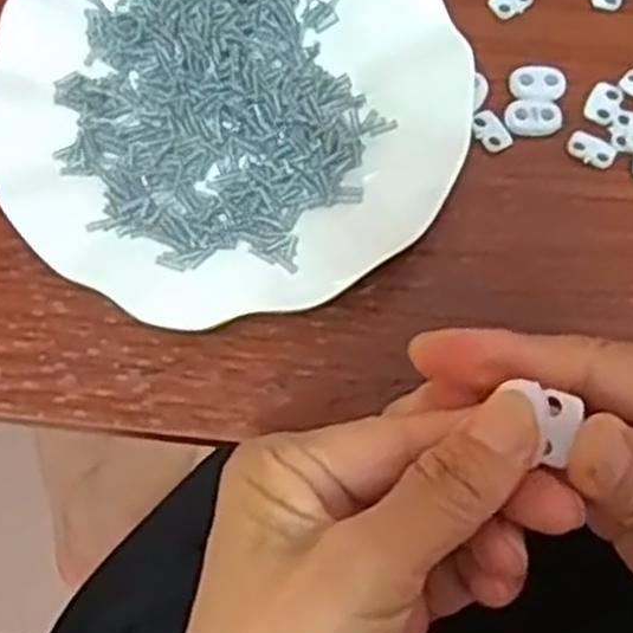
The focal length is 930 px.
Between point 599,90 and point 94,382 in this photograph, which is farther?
point 599,90

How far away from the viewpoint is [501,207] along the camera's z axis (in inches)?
14.33

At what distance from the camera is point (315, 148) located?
0.358 metres

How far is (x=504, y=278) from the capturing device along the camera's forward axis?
357 millimetres

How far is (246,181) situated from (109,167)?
5.4 centimetres

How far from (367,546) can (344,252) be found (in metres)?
0.153

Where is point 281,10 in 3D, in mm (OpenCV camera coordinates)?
(-15, -128, 381)

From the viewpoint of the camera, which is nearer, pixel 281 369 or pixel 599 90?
pixel 281 369

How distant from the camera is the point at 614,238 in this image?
1.179ft

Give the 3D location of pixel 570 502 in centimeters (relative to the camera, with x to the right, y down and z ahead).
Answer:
(6.1, 4.4, 22.6)

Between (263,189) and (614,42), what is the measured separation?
164mm

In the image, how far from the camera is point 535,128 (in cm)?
36.9

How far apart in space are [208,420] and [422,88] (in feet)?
0.503

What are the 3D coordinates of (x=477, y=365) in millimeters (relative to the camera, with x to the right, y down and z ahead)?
(43, 13, 249)

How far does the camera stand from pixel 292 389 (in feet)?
1.112

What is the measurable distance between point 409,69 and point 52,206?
5.89 inches

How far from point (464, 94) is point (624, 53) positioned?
8.2cm

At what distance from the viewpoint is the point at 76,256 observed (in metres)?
0.334

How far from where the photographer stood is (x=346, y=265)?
1.106 feet

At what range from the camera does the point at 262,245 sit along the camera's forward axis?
343mm
